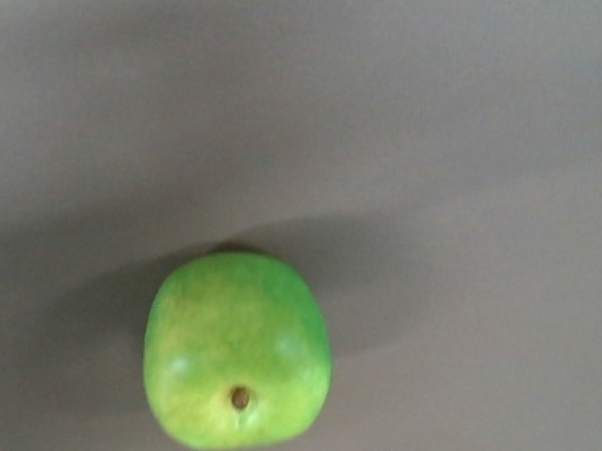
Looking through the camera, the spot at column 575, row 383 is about 34.6 centimetres away.
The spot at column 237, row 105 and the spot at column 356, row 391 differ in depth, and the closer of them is the spot at column 237, row 105.
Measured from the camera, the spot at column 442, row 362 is 32.6 centimetres away.
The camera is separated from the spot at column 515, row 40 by 25.5 centimetres.
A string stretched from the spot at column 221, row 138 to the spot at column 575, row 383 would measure 23.5 centimetres.
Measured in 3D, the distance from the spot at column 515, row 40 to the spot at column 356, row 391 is 18.5 centimetres.
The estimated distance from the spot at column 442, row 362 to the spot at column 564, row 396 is 7.7 centimetres.
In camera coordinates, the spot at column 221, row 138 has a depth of 25.5 centimetres.
